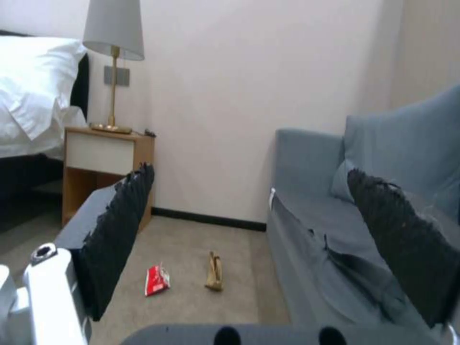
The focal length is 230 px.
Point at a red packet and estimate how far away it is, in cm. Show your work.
Position in the image: (156, 281)
Edge pixels: (145, 280), (169, 280)
Span in the image = 169 - 145 = 24 px
Actual span ~ 10.0 cm
Distance from the camera = focal length * actual span / span in the image = 230 * 10.0 / 24 = 95.8 cm
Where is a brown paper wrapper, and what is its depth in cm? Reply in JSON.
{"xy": [213, 272], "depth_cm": 108.2}
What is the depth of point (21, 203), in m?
1.515
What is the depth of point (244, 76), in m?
1.642
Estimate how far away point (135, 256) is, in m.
1.183
